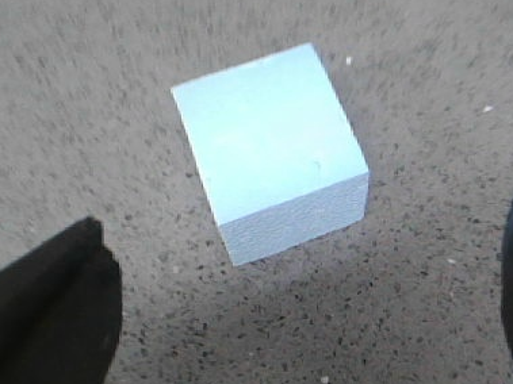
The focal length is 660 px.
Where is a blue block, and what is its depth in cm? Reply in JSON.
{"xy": [284, 173], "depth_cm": 24.1}
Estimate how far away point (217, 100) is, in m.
0.256
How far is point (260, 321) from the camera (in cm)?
27.6
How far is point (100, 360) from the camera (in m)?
0.100
